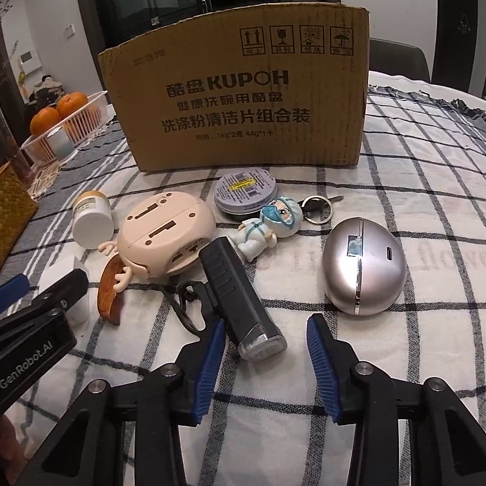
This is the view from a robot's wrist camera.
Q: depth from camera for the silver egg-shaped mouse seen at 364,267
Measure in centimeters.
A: Approx. 12 centimeters.
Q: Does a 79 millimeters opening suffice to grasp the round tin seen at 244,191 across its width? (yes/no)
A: Yes.
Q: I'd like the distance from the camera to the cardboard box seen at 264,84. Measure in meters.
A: Approx. 0.16 meters.
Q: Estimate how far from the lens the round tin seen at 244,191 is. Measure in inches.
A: Approx. 7 inches.
